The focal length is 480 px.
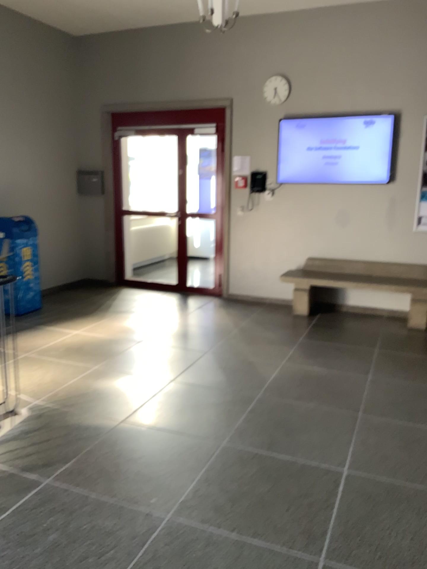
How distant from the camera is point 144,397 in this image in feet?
11.0

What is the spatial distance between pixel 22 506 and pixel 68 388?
1.28 meters

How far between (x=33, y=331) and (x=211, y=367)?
189 cm

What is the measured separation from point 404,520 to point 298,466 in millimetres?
576

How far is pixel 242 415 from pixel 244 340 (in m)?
1.53

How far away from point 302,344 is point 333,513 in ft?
7.81

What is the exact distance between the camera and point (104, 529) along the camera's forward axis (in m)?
2.09

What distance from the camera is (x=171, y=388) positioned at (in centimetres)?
350

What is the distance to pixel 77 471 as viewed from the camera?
98.5 inches

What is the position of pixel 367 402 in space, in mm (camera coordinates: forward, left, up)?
(3334, -1060, -830)

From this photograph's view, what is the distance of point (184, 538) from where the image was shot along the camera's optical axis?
204 cm

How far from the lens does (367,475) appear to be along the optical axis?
2488mm

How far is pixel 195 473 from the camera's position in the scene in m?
2.49

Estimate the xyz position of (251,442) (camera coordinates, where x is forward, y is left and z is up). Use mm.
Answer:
(2793, -215, -929)

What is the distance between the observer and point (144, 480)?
244 cm

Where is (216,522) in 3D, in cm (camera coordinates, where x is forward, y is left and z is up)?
(213, -1, -106)

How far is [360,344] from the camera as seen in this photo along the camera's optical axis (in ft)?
14.9
